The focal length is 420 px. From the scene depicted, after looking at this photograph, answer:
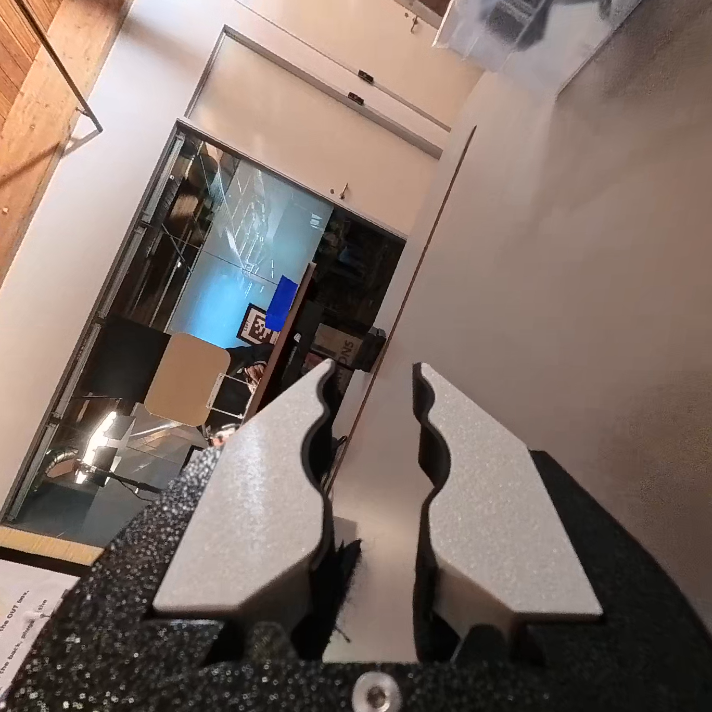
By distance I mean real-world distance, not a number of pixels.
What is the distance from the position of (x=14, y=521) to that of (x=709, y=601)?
4663mm

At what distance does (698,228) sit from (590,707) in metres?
0.167

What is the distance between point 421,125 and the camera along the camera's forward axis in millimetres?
4447

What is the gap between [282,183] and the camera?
4198 mm

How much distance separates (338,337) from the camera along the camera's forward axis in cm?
424.3

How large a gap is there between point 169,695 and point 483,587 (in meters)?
0.045

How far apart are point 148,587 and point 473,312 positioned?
292 millimetres

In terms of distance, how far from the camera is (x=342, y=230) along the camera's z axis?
168.25 inches

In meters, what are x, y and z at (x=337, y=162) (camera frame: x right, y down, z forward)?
(-0.172, -1.816, 4.310)

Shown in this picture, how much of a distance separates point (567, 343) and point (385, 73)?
199.36 inches

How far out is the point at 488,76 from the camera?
0.670m

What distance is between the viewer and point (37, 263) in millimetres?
3646

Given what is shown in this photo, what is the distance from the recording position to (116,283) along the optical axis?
3828 millimetres

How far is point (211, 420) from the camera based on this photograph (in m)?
1.819

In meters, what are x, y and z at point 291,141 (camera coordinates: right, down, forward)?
(-0.588, -1.950, 4.228)

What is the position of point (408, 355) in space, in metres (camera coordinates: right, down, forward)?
(0.056, 0.003, 0.443)

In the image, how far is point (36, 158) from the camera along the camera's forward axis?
3627 millimetres

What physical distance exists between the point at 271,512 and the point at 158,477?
4167mm
